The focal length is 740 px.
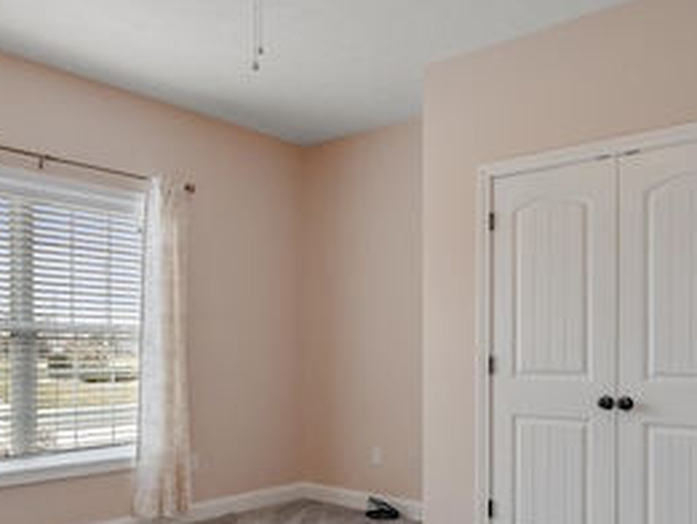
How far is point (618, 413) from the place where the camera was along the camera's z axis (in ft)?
11.8

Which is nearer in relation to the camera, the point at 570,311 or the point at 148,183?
the point at 570,311

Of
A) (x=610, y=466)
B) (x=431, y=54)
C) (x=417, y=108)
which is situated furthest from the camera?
(x=417, y=108)

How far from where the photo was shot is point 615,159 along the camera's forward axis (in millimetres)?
3749

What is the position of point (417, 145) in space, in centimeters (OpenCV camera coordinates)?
(44, -77, 537)

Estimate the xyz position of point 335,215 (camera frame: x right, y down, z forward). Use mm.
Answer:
(-140, -328, 5794)

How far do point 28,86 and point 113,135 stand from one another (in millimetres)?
593

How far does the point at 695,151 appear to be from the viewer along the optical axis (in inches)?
140

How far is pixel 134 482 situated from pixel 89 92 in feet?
7.94

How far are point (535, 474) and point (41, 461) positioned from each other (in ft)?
8.95

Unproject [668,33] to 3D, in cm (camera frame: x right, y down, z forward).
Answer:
(140, -99, 367)

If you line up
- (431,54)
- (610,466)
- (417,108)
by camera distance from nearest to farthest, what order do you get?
(610,466), (431,54), (417,108)

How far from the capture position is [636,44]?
12.3ft

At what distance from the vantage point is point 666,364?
351 centimetres

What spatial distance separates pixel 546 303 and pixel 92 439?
276 centimetres

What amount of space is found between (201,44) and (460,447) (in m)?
2.57

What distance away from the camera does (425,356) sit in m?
4.29

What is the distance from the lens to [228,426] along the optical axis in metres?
5.09

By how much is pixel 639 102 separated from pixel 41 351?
11.1 ft

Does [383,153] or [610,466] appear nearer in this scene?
[610,466]

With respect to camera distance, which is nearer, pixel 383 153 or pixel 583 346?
pixel 583 346

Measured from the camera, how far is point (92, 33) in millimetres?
3819

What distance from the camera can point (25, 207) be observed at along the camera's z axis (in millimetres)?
4121
